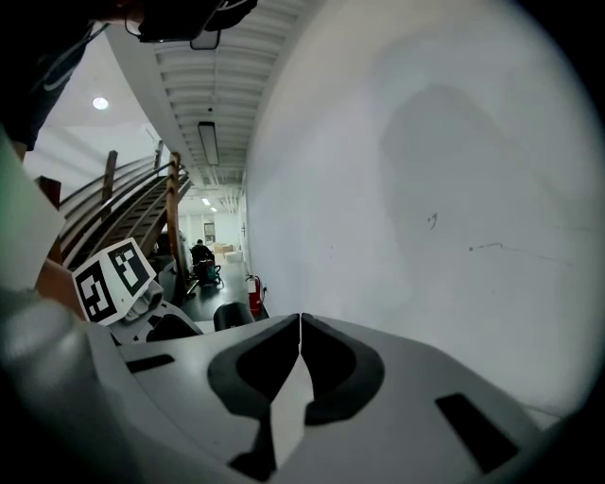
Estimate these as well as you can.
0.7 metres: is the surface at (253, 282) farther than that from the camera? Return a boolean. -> True
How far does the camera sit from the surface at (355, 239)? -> 0.306 metres.
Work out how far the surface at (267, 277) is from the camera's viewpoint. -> 1.170 metres.
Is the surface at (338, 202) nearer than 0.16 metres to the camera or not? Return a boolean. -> False
